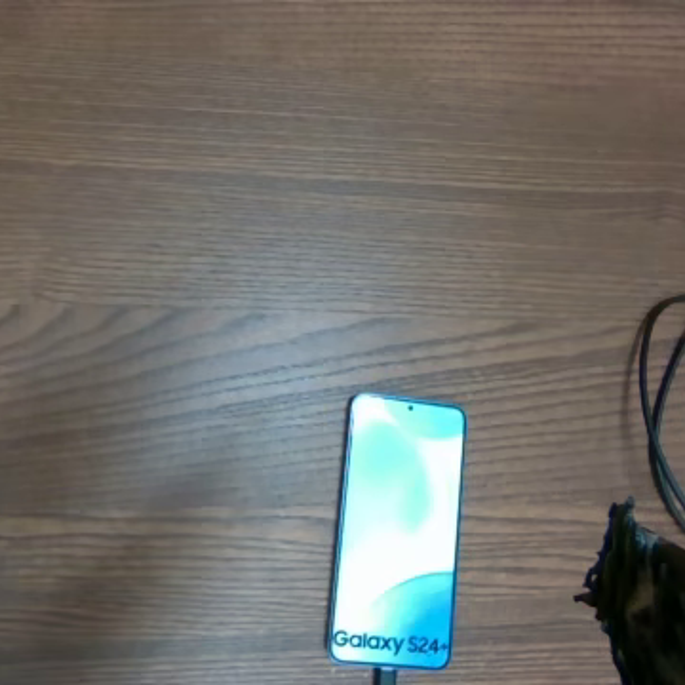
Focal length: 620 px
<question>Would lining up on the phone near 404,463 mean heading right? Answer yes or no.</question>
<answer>Yes</answer>
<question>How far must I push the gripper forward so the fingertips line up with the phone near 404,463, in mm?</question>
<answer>239 mm or so.</answer>
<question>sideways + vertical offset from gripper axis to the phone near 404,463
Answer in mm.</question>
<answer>Move the gripper 86 mm to the right and 161 mm down.</answer>
